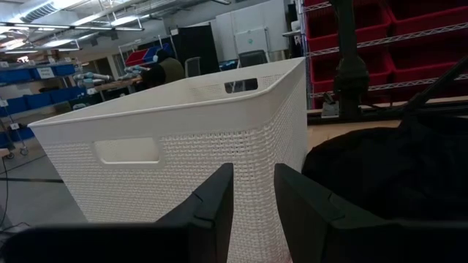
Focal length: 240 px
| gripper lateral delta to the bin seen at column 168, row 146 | left by 6.2cm |
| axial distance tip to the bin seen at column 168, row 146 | 7.0cm |
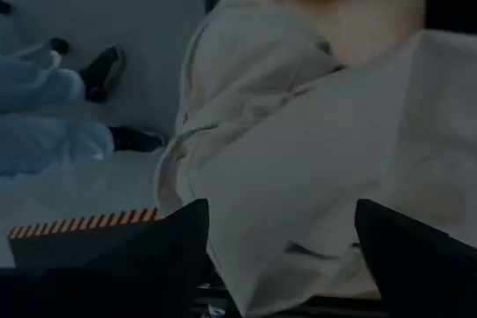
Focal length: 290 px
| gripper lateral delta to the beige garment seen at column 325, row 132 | right by 2.0cm |
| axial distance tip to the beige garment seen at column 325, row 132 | 2.9cm |
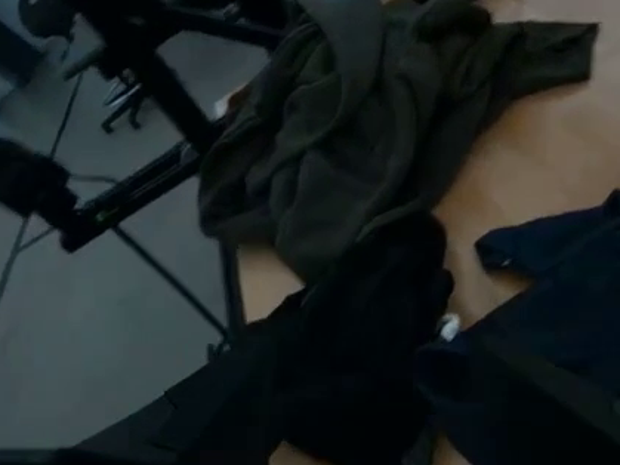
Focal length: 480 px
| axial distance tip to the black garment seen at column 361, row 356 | 17.8cm |
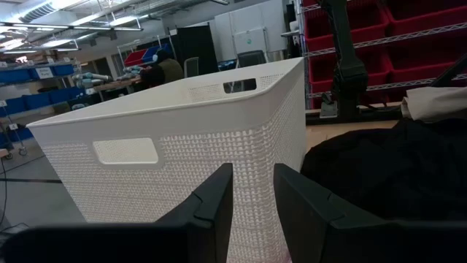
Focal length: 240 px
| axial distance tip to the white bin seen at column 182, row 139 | 6.4cm |
